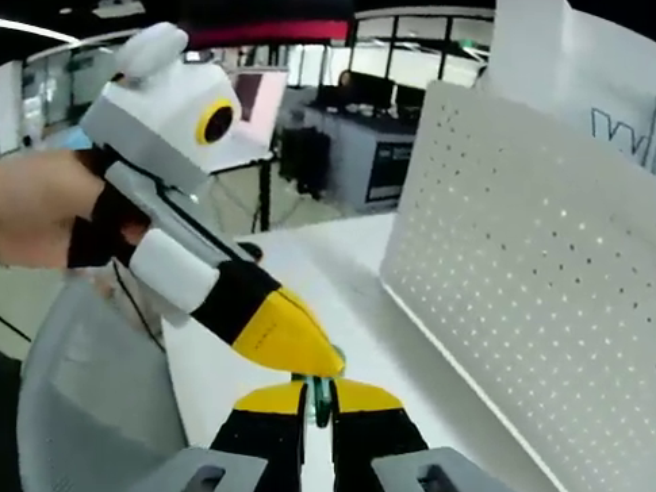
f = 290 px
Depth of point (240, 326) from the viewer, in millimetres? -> 102 millimetres
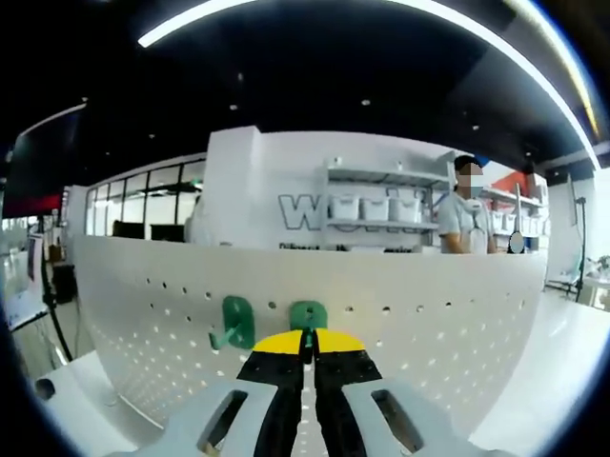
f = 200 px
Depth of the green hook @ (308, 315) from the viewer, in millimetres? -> 125 millimetres
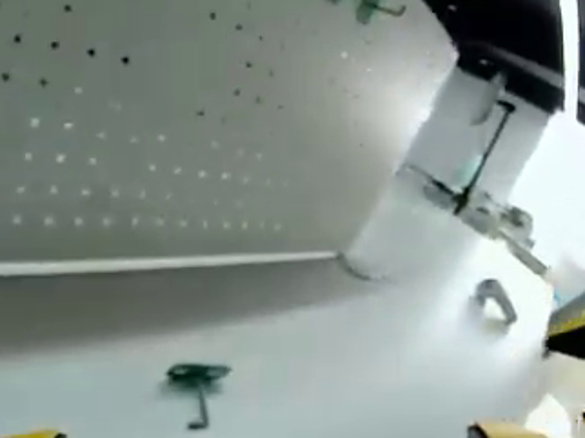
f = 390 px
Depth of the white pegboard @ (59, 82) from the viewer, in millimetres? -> 206 millimetres
